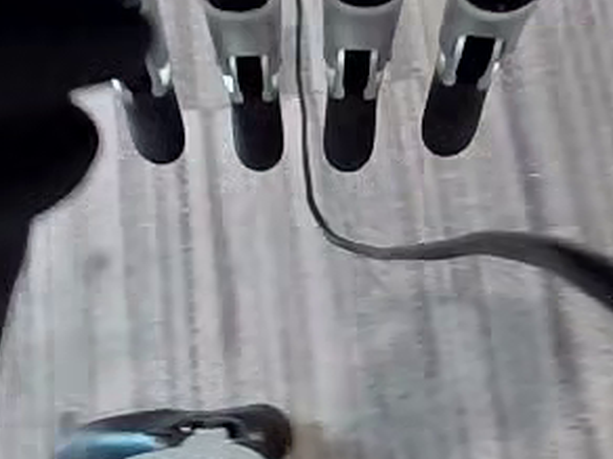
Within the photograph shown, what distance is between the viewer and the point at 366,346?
553 mm

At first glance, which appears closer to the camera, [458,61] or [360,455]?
[458,61]

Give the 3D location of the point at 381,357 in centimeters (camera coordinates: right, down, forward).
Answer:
(6.4, 11.0, 55.1)

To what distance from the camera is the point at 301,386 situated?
0.55 metres

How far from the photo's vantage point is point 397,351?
0.55m

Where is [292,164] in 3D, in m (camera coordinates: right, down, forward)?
(-0.012, -0.056, 0.591)

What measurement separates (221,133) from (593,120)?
32.6 cm

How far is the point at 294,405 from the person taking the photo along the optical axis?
54.9cm

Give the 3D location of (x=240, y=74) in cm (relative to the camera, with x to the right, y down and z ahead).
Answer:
(-1.7, -4.0, 17.8)

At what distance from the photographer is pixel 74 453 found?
507 mm

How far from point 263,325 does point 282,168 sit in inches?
5.52

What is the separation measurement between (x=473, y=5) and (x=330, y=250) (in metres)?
0.44

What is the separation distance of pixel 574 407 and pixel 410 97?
0.994ft

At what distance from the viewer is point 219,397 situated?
0.56 metres

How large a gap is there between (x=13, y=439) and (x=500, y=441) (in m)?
0.41

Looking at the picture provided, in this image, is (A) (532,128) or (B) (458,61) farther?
(A) (532,128)

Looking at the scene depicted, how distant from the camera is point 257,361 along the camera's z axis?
1.830 ft

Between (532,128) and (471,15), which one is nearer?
(471,15)

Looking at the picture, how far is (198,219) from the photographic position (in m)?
0.59

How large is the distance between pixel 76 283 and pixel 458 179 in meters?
0.35

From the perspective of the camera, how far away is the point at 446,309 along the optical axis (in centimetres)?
55.4
